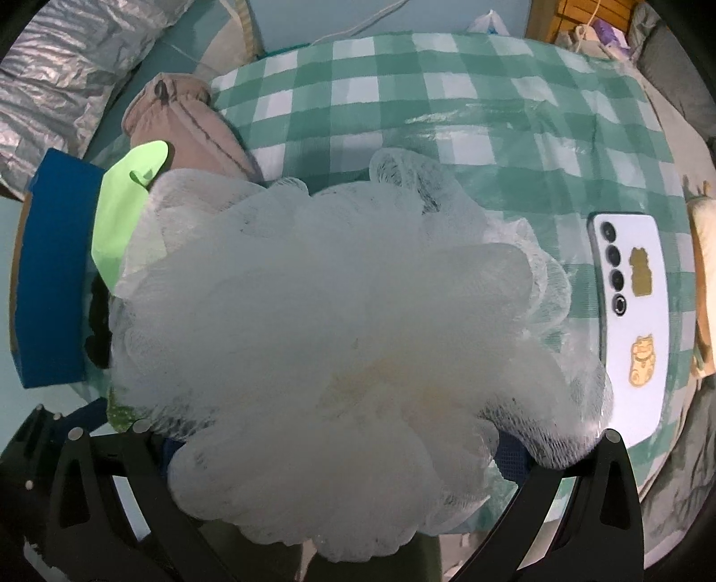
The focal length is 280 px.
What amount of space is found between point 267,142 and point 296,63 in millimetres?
91

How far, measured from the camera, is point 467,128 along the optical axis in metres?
0.142

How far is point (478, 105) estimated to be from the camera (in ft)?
0.458

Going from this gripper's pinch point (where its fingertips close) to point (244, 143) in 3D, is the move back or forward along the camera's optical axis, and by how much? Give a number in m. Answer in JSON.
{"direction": "forward", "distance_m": 0.056}

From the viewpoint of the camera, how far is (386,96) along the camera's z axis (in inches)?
6.20

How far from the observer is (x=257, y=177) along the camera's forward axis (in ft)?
0.583

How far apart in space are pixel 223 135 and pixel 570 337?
0.258 m

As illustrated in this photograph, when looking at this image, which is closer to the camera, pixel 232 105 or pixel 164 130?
pixel 164 130

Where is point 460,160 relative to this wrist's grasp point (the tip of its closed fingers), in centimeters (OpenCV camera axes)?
(6.7, -11.3, 1.3)

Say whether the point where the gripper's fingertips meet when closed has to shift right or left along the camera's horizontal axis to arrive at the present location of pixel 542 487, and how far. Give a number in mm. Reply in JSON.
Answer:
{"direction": "right", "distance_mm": 46}

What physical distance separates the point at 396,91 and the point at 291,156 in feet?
0.292

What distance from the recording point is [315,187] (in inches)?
6.48

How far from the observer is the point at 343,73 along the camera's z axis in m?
0.168

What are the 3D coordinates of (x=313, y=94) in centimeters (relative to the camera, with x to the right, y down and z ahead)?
(-2.6, -14.9, 17.3)

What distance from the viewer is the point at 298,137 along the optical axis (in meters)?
0.172

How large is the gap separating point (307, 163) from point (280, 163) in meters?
0.021

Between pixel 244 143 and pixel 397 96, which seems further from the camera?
pixel 244 143

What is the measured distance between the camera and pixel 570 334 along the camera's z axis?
11.7 centimetres

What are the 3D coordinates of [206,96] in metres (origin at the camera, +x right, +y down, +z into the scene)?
(-0.127, -0.174, 0.180)

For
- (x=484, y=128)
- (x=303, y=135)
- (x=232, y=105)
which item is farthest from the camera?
(x=232, y=105)

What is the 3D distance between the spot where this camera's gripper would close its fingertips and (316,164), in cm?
12.5

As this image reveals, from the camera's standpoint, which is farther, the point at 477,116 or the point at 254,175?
the point at 254,175

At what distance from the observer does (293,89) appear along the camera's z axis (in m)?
0.178

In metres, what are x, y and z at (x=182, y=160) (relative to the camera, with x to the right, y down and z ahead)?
(-0.117, -0.092, 0.156)

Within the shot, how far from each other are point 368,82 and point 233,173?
11.9 cm

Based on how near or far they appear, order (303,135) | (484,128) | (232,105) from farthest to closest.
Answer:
(232,105), (303,135), (484,128)
